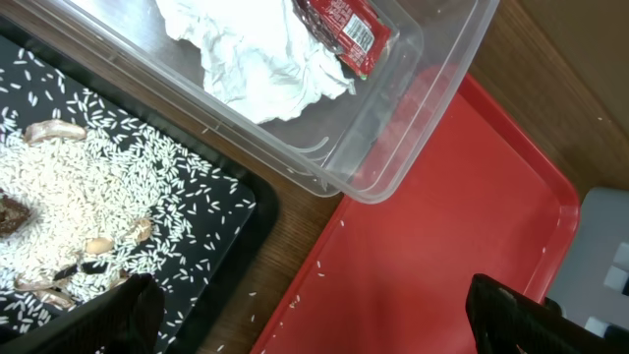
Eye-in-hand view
Quick one: depth of the napkin @ (261,68)?
246 millimetres
For the red packet @ (343,24), what's the left/right correction for the gripper?
right 24 millimetres
Still short of the black tray @ (231,231) after the jaws advance 70 millimetres straight ahead? (yes/no)
yes
Determine the axial distance between the fingertips and the red packet @ (343,24).
221 millimetres
What move in the plane normal to the approach direction makes the tool tip face the napkin @ (261,68) head-on?
left 41 millimetres, up 40 millimetres
The black tray @ (231,231) sits on which side of the fingers, left or right?
left
How far is the red packet @ (343,24) displaced vertically from the end effector's aim, in the end effector frame?
up 71 millimetres
